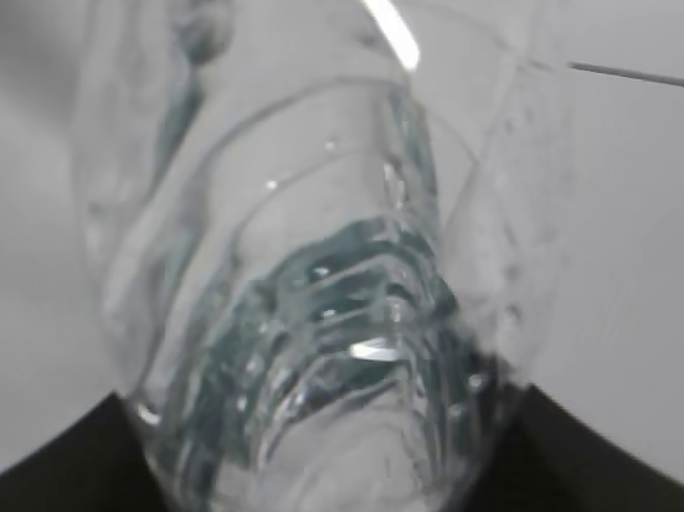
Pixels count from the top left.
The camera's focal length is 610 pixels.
- What depth would a depth sensor at the camera report for the spot at pixel x=530, y=439?
[a] 46mm
[b] 80mm
- [b]
- What is the depth value of the spot at pixel x=597, y=154?
[a] 457mm
[b] 256mm
- [a]
- At what distance from the camera does the spot at pixel x=90, y=430 appear?
[a] 118mm
[b] 83mm
[c] 59mm
[d] 42mm
- [b]
- Has the spot at pixel x=21, y=231 got more than 140mm of space between it and the camera?
[a] No
[b] Yes
- [b]
- Please determine how far apart the spot at pixel x=530, y=439 and the spot at pixel x=647, y=191 are.
[a] 281mm
[b] 405mm
[c] 844mm
[d] 585mm
- [b]
- Camera distance of the spot at pixel x=3, y=376?
[a] 46mm
[b] 21mm
[c] 222mm
[d] 101mm
- [c]
- What's the distance to the spot at pixel x=623, y=265 from the camera position?
[a] 421mm
[b] 604mm
- [a]
- how about the spot at pixel x=647, y=191, is it farther than 600mm from the camera
[a] Yes
[b] No
- [b]
